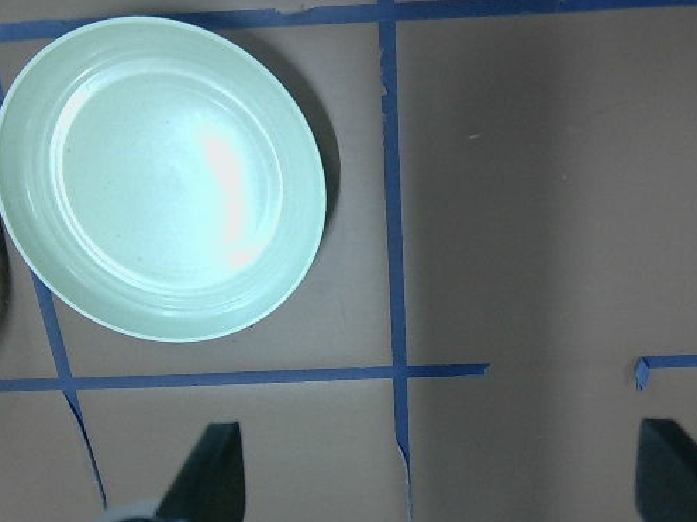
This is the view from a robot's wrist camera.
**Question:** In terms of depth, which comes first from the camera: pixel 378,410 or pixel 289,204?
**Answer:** Pixel 289,204.

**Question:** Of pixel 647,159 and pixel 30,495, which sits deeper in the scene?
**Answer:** Pixel 30,495.

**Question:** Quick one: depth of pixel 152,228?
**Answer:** Approx. 426 millimetres.

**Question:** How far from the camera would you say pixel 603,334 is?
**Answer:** Approx. 439 millimetres.

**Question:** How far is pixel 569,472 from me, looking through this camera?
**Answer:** Approx. 481 millimetres.

